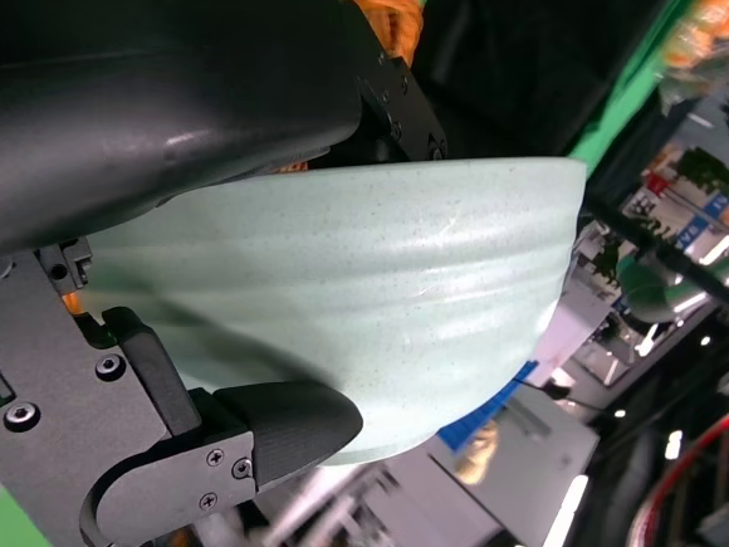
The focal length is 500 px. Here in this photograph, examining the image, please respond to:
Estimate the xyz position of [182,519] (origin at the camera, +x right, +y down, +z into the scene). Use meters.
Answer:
(-0.028, 0.039, 0.077)

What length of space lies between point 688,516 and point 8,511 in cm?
452.2

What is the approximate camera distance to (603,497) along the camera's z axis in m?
4.526

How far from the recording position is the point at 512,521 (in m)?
1.179

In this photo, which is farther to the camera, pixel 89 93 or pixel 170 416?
pixel 170 416

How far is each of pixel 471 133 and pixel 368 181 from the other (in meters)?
0.745

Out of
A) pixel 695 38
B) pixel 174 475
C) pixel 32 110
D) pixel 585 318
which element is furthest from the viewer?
pixel 585 318

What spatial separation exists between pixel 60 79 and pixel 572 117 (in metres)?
0.763

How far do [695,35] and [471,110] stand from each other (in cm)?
32.7

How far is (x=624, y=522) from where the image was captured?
4418 millimetres

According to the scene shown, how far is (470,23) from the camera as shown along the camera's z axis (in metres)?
0.706

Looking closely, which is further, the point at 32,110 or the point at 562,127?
the point at 562,127

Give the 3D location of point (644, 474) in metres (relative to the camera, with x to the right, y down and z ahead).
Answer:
(2.552, 1.835, 4.438)

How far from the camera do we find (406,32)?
0.915 feet

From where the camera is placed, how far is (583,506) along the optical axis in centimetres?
457.0

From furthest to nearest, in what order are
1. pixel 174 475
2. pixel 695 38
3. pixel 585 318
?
pixel 585 318, pixel 695 38, pixel 174 475

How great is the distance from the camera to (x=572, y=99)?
69.2cm

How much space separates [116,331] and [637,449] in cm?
537.2

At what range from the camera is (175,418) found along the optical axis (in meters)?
0.075

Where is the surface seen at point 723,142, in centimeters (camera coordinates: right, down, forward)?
(90.8, -33.1, 121.7)

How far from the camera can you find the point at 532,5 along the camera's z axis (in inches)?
26.49

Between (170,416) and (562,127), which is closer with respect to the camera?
(170,416)

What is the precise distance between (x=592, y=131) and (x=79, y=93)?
824mm
